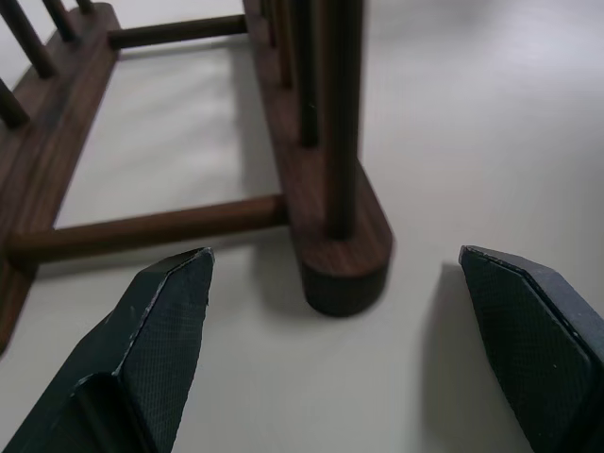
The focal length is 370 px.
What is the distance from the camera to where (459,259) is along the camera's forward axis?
109mm

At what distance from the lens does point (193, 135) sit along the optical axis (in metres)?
0.156

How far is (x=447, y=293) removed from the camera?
102 millimetres

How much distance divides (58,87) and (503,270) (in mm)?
191

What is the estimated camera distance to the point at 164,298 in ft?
0.235

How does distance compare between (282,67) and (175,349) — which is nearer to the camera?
(175,349)

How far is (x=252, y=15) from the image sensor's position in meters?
0.199

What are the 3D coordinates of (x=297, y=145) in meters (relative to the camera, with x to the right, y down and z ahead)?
(-0.001, -0.026, 0.120)

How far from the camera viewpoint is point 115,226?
0.111 meters

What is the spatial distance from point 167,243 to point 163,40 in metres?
0.158

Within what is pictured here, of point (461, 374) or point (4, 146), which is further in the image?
point (4, 146)

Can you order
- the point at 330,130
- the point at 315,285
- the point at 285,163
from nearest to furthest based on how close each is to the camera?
the point at 330,130 < the point at 315,285 < the point at 285,163

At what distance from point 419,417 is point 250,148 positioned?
11.0 cm

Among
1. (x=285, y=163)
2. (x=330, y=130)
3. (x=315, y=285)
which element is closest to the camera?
(x=330, y=130)

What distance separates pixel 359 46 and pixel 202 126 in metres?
0.112

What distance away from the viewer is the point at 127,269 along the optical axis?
0.369 ft

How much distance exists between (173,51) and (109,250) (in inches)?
6.03

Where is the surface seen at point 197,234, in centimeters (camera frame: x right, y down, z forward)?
(-3.1, 0.2, 11.1)

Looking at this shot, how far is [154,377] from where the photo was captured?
0.212ft

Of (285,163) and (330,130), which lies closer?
(330,130)

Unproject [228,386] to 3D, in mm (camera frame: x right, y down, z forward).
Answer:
(-17, 38, 88)

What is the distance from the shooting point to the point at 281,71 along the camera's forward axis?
0.465 feet

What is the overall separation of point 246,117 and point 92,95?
0.081 m
